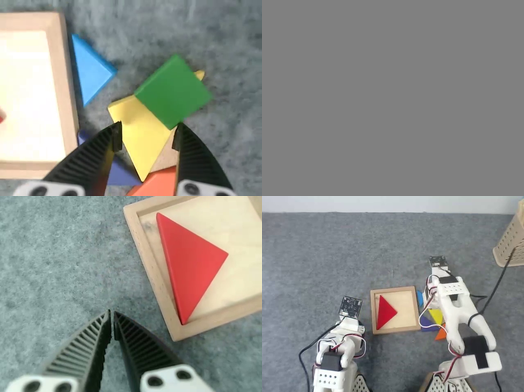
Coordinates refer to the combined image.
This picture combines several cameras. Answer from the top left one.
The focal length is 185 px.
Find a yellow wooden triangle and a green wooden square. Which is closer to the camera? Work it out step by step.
Yellow wooden triangle: at (141, 143), depth ≈ 13.6 cm
Green wooden square: at (174, 92), depth ≈ 11.3 cm
Compare the depths: 11.3 < 13.6
Closer: green wooden square
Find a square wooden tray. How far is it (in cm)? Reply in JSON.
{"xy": [67, 81], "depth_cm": 12.0}
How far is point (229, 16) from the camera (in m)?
0.110
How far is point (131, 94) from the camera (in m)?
0.131
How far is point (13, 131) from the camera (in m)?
0.142
